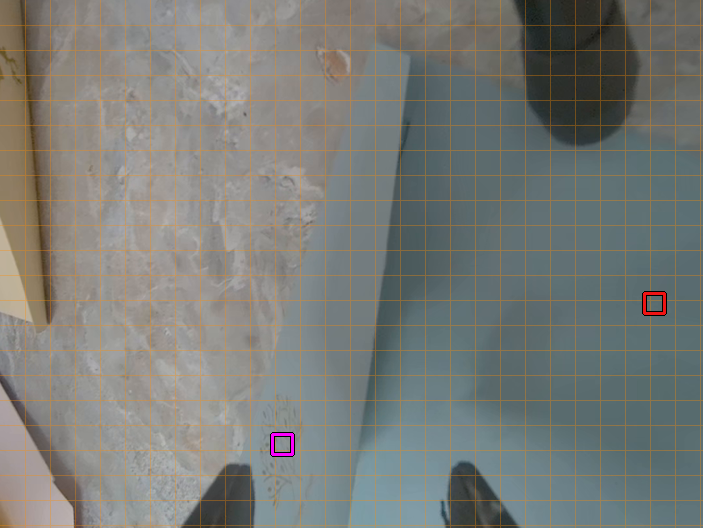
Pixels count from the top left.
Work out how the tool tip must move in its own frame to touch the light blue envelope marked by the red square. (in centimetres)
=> right: 6.4, then up: 3.5, then forward: 1.3
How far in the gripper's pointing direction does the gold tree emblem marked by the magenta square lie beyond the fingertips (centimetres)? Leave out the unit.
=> 3.7
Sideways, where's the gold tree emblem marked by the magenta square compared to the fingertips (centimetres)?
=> left: 2.2
